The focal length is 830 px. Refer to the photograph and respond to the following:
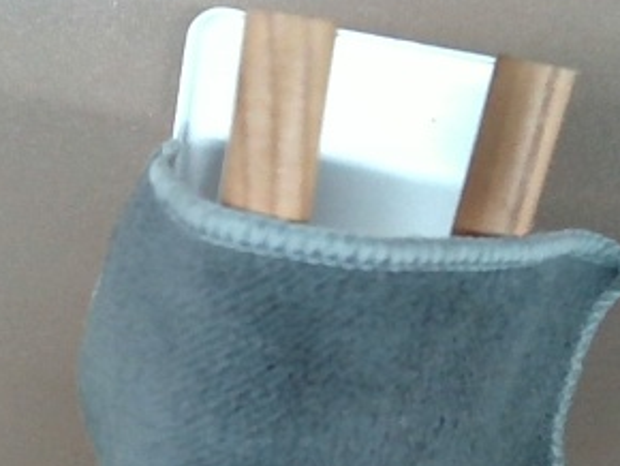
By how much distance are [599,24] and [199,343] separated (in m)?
0.171

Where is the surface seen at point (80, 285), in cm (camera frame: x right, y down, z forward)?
(-7.7, 1.8, 27.6)

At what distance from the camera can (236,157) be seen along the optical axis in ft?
0.477

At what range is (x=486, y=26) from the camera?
0.255 m

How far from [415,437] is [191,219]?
0.062 metres

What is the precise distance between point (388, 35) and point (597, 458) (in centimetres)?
16.0

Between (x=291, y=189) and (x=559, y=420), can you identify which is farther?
(x=559, y=420)

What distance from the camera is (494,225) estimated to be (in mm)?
161

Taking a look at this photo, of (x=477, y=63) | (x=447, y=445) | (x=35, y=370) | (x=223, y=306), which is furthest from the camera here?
(x=35, y=370)

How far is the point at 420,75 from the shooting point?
0.253m

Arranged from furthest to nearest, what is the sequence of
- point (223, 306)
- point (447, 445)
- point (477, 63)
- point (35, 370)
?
1. point (35, 370)
2. point (477, 63)
3. point (447, 445)
4. point (223, 306)

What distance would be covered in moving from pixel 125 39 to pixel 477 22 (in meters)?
0.106

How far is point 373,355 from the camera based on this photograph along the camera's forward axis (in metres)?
0.150

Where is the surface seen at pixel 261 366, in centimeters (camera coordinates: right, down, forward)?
(-0.9, 2.4, 14.5)

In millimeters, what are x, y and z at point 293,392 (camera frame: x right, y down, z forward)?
(-3, 29, 147)

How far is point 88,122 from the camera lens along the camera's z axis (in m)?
0.263

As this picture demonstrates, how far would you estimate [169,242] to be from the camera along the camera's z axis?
14.4cm

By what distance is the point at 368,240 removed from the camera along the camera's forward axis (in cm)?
14.4

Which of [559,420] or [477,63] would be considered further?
[477,63]

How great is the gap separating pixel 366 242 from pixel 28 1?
164mm

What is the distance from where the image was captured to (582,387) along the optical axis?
28.0 cm

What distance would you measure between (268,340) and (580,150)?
155 mm

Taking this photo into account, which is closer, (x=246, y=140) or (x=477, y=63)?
(x=246, y=140)
